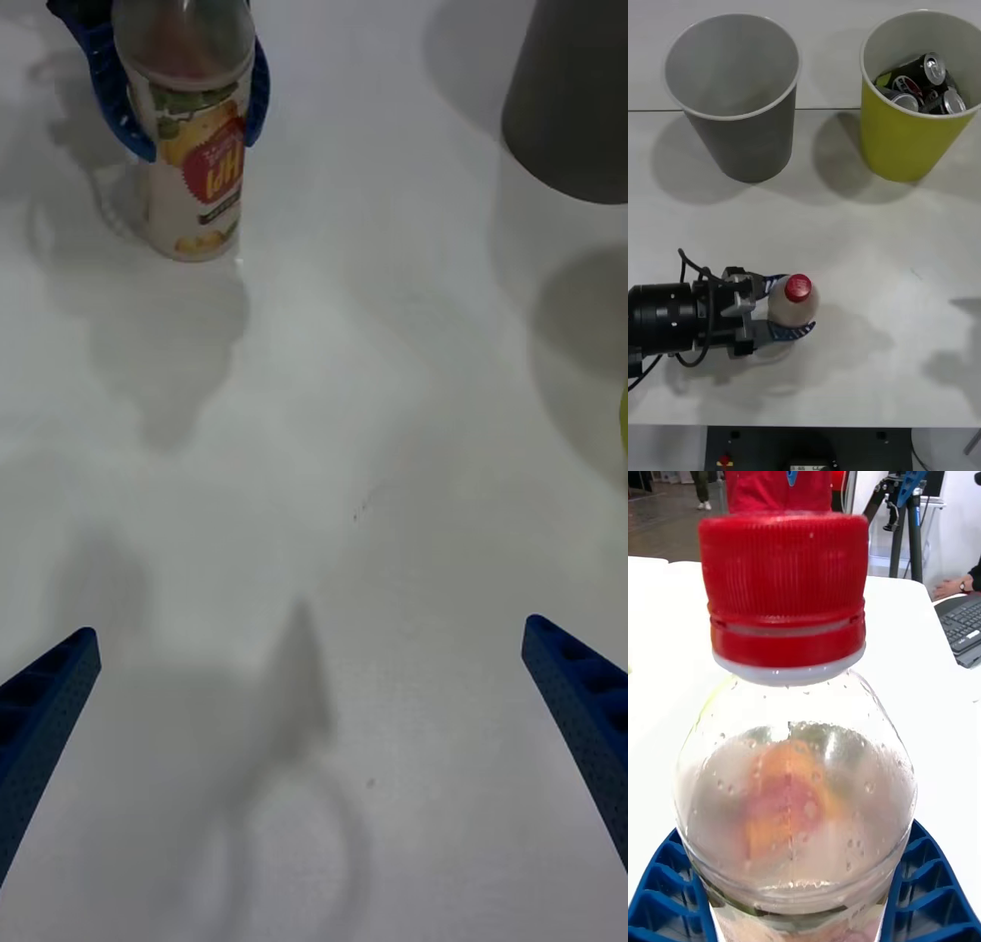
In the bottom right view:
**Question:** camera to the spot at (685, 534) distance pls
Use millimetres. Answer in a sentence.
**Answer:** The image puts the spot at (685, 534) at a depth of 3480 millimeters.

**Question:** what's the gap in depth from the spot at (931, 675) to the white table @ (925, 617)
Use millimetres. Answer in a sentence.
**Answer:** The depth gap between the spot at (931, 675) and the farther white table @ (925, 617) is 134 millimeters.

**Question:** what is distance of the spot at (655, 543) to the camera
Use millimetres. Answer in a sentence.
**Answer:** The spot at (655, 543) lies at roughly 3219 millimeters from the camera.

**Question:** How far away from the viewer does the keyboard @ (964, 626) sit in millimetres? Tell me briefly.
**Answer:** The keyboard @ (964, 626) is at a depth of 811 millimeters.

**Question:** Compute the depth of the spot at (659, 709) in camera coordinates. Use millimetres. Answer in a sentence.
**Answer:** Seen from the camera, the spot at (659, 709) lies at a depth of 323 millimeters.

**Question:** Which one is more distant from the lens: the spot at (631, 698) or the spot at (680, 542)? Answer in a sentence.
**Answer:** Between the spot at (631, 698) and the spot at (680, 542), the greater distance from the camera belongs to the spot at (680, 542).

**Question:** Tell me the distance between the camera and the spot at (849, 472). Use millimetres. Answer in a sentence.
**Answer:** Judging by eye, the spot at (849, 472) is 2000 millimeters from the camera.

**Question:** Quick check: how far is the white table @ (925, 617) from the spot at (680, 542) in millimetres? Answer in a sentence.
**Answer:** The segment joining the white table @ (925, 617) and the spot at (680, 542) has a length of 3560 millimeters.

